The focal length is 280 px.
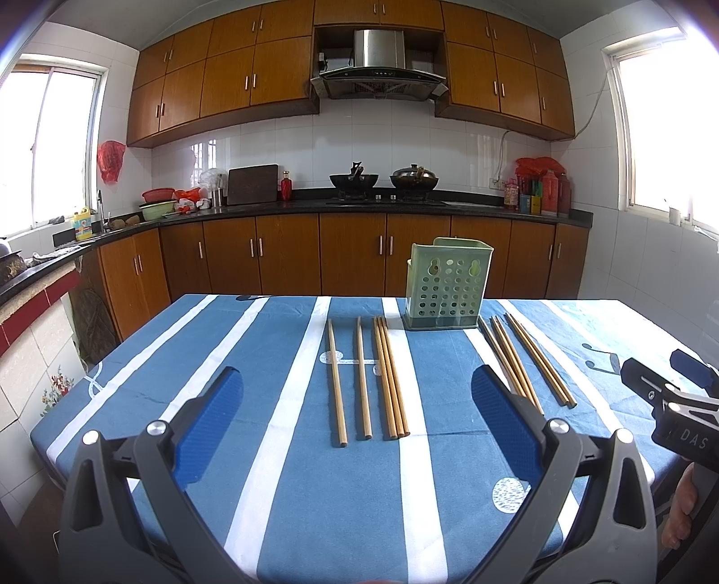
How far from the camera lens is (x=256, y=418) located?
25.4cm

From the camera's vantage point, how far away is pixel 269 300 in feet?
1.785

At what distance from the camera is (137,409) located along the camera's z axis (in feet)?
0.746

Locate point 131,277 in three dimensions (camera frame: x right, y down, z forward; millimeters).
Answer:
(-1349, -92, 1232)

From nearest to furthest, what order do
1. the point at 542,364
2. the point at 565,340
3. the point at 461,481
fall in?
the point at 461,481 < the point at 542,364 < the point at 565,340

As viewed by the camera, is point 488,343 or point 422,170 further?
point 422,170

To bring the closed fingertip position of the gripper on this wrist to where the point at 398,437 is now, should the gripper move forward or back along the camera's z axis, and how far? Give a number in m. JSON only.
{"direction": "forward", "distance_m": 0.106}

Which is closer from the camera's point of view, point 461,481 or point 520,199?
point 461,481

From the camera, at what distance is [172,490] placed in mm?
41

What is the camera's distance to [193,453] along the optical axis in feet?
0.211

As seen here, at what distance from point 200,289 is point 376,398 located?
1722 millimetres

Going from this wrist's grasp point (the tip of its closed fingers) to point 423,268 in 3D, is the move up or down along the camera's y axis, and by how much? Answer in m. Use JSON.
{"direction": "up", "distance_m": 0.071}

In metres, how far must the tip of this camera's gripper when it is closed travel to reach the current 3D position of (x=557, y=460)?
0.098

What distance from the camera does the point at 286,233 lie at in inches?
59.05

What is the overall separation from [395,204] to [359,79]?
0.852 metres

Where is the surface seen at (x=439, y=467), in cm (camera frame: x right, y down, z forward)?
(7.1, 15.3, 20.0)

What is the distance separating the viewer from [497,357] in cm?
35.7

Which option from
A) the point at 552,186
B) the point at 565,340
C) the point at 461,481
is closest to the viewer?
the point at 461,481

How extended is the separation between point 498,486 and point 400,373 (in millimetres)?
189

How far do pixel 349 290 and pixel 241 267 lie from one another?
67.2cm

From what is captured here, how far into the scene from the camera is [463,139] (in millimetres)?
1787

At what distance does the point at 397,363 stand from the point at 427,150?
76.22 inches

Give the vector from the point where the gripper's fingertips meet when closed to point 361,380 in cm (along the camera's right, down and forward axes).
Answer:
(0.4, 6.9, 18.6)

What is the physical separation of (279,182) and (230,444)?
2.015 meters

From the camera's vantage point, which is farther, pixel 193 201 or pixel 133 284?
pixel 193 201

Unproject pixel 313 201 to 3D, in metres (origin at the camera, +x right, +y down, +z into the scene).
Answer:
(-0.289, -0.586, 1.680)

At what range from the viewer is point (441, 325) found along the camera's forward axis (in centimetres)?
44.1
